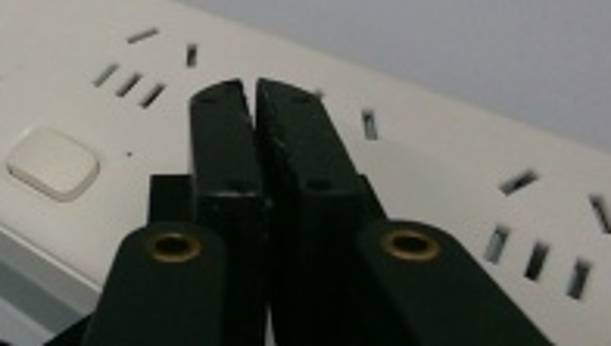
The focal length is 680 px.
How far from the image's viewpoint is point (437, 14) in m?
0.200

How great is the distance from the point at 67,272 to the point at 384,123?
6.6cm

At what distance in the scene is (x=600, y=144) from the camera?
172mm

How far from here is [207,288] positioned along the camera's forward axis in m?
0.066

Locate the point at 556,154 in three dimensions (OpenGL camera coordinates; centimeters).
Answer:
(4.5, 0.4, -13.2)

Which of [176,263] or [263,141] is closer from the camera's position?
[176,263]

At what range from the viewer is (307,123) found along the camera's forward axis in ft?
0.303

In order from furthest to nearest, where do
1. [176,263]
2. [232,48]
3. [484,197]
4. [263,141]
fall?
[232,48] → [484,197] → [263,141] → [176,263]

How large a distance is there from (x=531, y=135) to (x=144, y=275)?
91mm

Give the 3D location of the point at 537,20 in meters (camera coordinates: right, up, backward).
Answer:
(0.064, 0.043, -0.198)

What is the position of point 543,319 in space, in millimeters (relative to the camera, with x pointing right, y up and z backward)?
(35, -21, -112)

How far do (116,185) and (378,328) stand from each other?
0.069 metres

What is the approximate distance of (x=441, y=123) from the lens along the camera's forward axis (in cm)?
13.6

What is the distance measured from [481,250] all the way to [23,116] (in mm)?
90

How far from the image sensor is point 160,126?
0.132m

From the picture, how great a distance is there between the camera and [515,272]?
4.60 inches

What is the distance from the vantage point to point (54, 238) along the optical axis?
11.7cm

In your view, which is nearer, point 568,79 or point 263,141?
point 263,141

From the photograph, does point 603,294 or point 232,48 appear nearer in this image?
point 603,294

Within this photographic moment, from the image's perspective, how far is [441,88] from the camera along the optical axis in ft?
0.595

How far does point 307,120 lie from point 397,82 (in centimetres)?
5.4

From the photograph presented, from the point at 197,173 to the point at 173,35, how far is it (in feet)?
0.245

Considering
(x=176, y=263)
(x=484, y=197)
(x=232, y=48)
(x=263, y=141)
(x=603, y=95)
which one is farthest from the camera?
(x=603, y=95)
